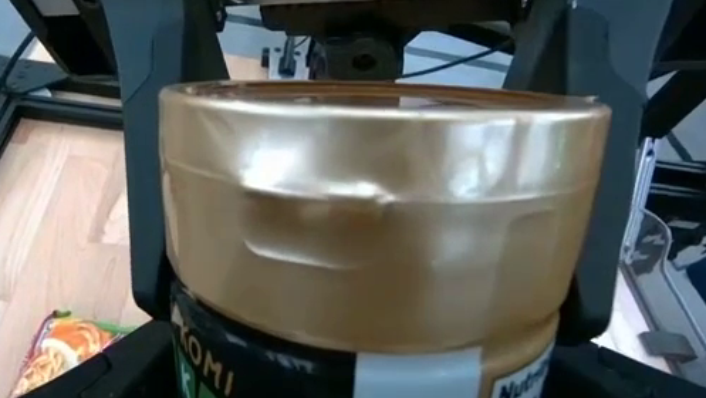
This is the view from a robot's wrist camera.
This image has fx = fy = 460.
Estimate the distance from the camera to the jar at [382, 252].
2 in
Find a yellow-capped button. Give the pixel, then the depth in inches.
No yellow-capped button in view, so I can't say.
